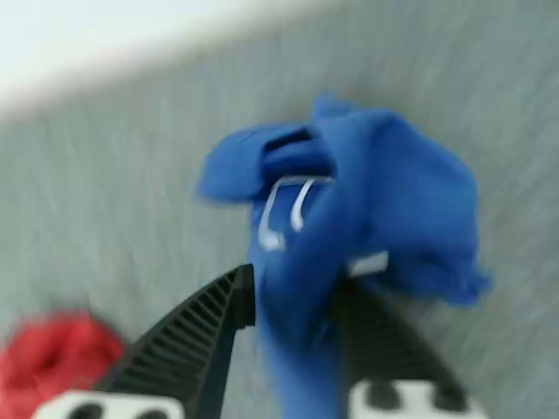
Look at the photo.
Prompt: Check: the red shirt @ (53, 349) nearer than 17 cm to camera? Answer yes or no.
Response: No.

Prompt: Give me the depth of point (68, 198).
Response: 35.6 cm.

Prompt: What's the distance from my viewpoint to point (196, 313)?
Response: 10.8 cm.

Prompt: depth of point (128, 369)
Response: 8.6 cm.

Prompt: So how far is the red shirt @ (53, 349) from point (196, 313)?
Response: 24.2 cm.

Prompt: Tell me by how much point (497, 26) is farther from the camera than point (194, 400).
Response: 28.0 cm.

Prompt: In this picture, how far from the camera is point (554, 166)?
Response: 31.2 cm.

